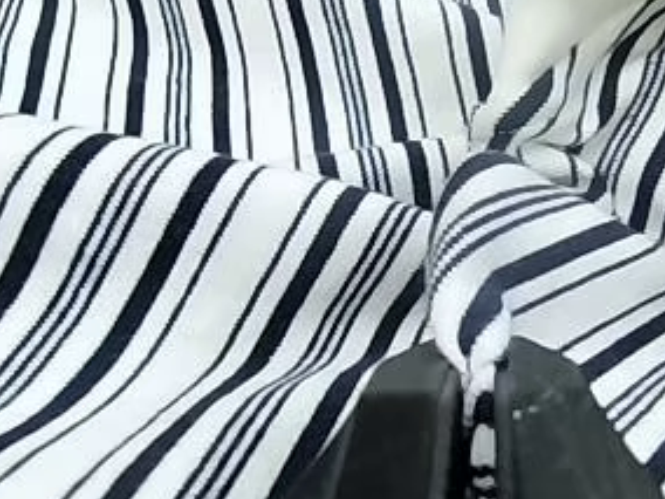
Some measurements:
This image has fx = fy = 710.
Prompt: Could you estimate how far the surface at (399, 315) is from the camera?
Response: About 11.2 cm

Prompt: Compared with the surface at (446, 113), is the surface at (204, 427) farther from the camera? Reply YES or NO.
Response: NO

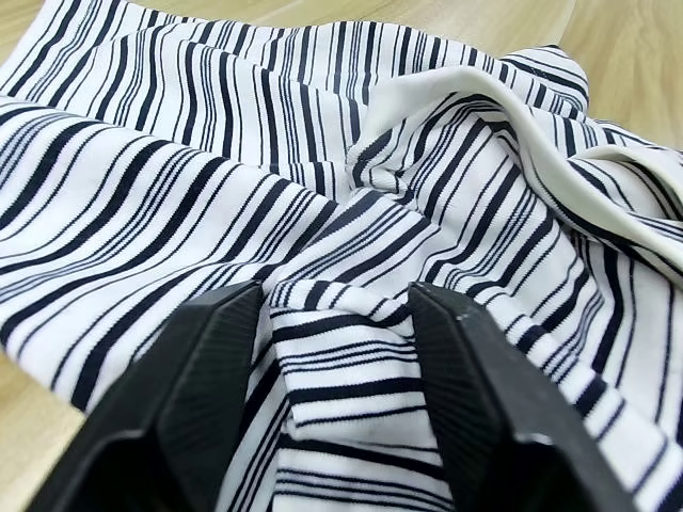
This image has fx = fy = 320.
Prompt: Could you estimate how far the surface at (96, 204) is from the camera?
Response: About 10.7 cm

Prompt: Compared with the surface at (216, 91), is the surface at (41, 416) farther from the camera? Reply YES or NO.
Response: NO

